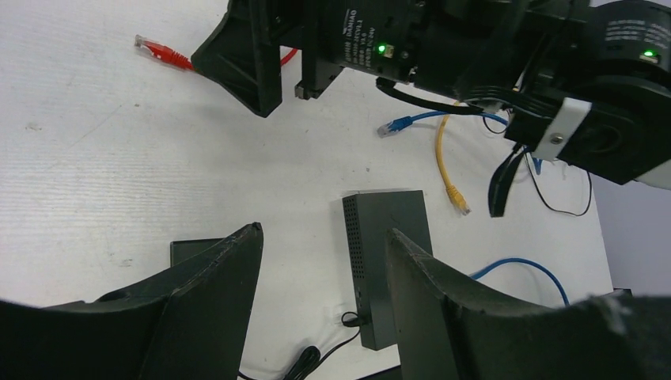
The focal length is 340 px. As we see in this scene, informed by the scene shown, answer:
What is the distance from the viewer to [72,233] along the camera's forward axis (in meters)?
0.252

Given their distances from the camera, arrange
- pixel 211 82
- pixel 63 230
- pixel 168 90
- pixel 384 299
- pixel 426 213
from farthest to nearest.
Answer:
pixel 426 213 → pixel 384 299 → pixel 211 82 → pixel 168 90 → pixel 63 230

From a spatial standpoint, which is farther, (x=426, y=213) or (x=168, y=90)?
(x=426, y=213)

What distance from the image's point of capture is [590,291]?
0.617 meters

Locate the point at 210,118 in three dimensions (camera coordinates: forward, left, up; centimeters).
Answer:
(31.9, 11.5, 7.1)

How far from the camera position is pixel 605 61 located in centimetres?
15.7

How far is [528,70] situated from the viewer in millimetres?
173

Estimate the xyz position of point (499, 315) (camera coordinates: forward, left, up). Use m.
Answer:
(0.045, -0.022, -0.016)

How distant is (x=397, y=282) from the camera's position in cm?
11.6

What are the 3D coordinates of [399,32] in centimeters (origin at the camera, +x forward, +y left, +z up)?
(18.4, -3.6, 8.7)

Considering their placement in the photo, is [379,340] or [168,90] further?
[379,340]

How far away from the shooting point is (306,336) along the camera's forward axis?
331 mm

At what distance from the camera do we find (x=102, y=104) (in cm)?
27.6

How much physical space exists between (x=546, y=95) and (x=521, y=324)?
6.21 inches

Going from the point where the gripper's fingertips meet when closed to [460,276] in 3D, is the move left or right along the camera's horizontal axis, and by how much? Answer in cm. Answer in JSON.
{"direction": "right", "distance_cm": 3.8}

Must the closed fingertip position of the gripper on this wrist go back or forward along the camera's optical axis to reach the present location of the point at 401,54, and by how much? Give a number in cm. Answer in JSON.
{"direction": "forward", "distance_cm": 4.0}

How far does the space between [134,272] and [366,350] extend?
0.782ft

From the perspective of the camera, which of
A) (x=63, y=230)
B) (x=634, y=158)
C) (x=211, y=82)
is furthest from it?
(x=211, y=82)

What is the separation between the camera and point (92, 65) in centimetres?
27.7

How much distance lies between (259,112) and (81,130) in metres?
0.153

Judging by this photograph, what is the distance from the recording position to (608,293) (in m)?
0.650

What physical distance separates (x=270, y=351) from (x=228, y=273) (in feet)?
0.785

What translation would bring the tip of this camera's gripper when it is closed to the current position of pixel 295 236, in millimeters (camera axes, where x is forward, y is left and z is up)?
(193, 33, -25)

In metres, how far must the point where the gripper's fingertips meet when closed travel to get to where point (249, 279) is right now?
0.036

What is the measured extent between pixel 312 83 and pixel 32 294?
24.2cm

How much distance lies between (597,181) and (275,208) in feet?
2.365

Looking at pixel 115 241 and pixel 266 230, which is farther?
pixel 266 230
